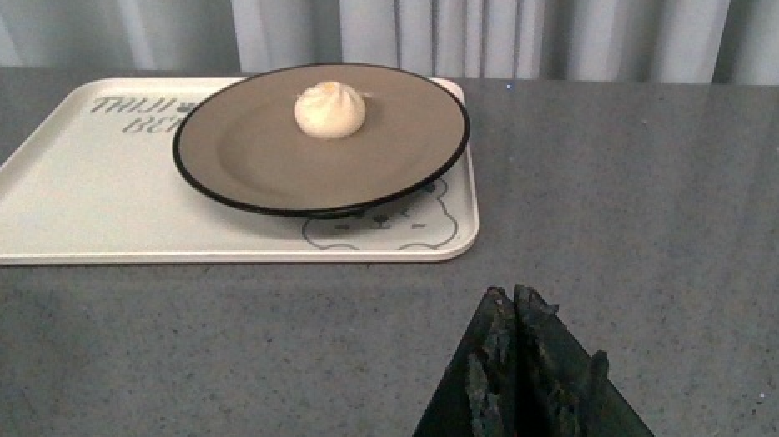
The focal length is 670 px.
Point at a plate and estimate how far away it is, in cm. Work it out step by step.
Pixel: (242, 149)
Edge pixels: (174, 140), (467, 140)
Size in pixels = 467 - 174 = 293 px
Actual size ≈ 22.4 cm
Depth = focal length * actual size / size in pixels = 670 * 22.4 / 293 = 51.2 cm
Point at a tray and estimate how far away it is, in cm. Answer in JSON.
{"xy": [94, 190], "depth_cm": 52.5}
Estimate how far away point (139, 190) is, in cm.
52.6
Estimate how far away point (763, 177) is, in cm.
56.1
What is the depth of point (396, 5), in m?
0.677
